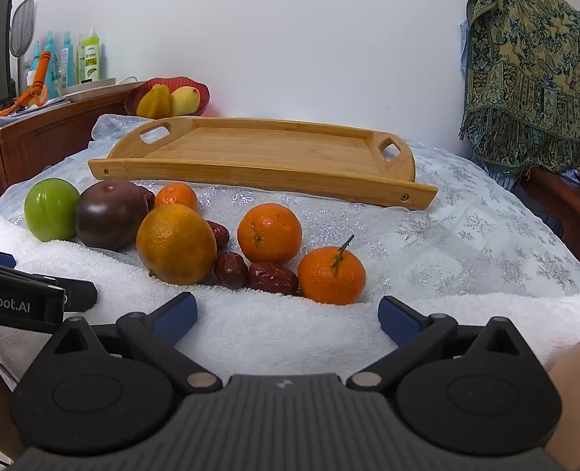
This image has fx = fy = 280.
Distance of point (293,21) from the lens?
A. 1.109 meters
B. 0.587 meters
B. 0.587 meters
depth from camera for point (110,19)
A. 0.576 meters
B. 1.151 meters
A. 0.576 meters
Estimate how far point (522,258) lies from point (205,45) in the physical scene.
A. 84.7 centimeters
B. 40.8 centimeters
A. 84.7 centimeters
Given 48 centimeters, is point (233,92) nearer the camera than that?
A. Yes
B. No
B. No
